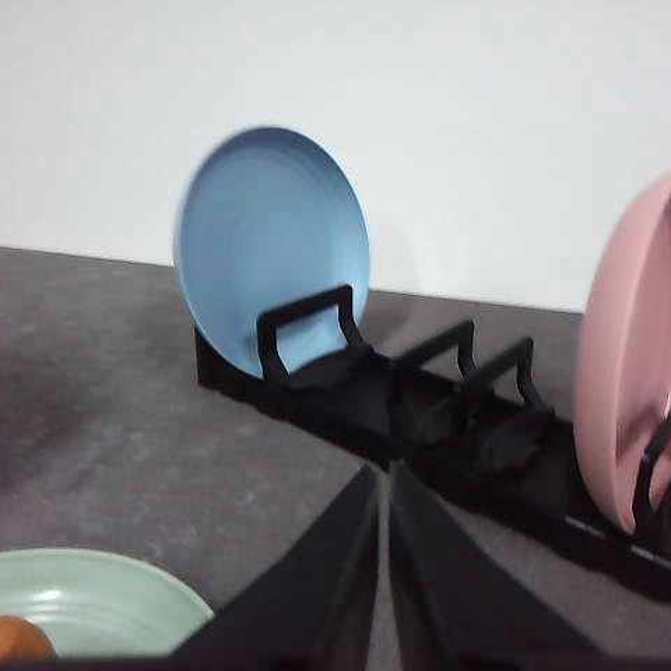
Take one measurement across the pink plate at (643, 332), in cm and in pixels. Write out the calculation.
True size ≈ 17.2 cm
Edge pixels: (612, 521), (670, 173)
Size in the image = √((670 − 612)² + (521 − 173)²) = 353 px
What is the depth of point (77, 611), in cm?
29.1
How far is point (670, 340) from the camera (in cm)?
41.5
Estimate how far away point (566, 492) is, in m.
0.398
